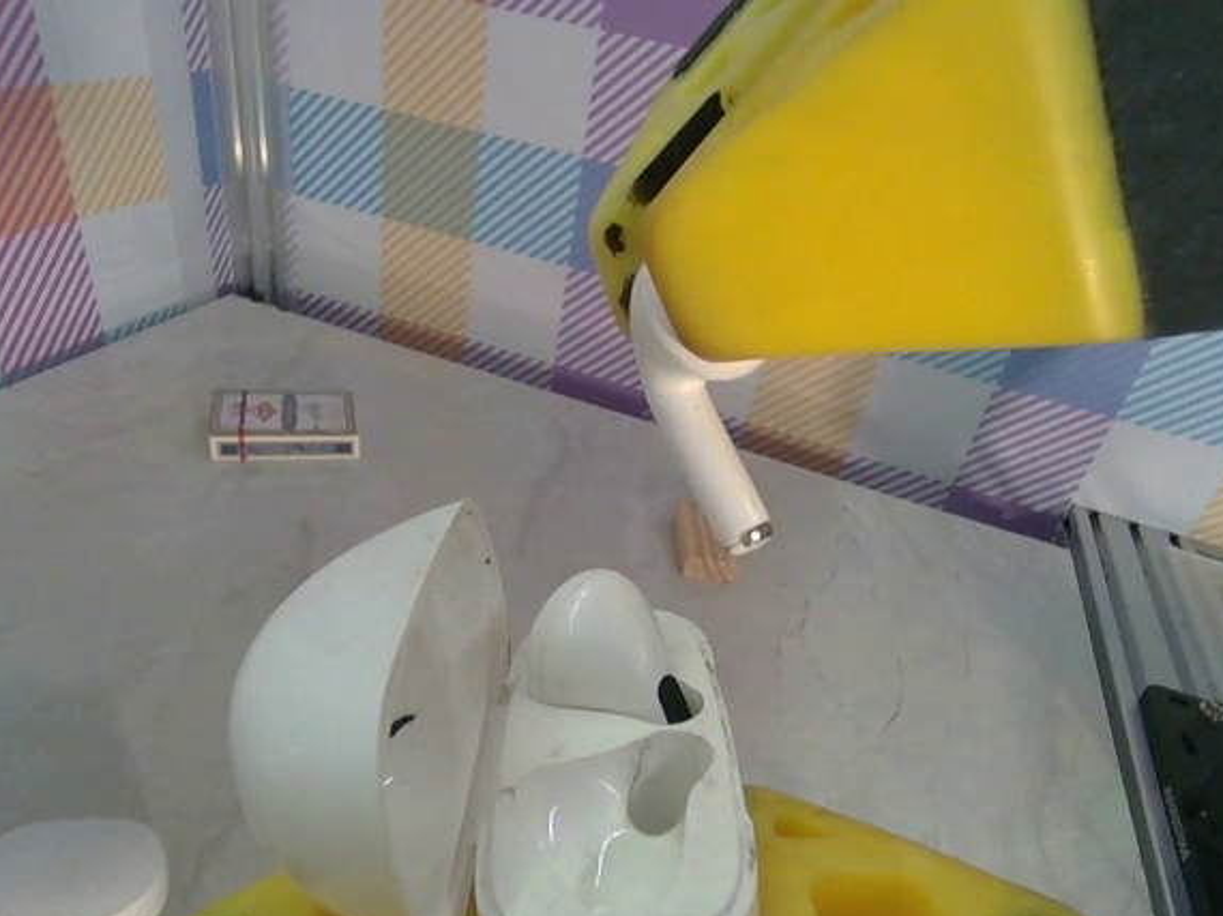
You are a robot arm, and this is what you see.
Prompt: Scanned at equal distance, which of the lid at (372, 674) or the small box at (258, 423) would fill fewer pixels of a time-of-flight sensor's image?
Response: The lid.

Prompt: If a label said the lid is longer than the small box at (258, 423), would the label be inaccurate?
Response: Yes.

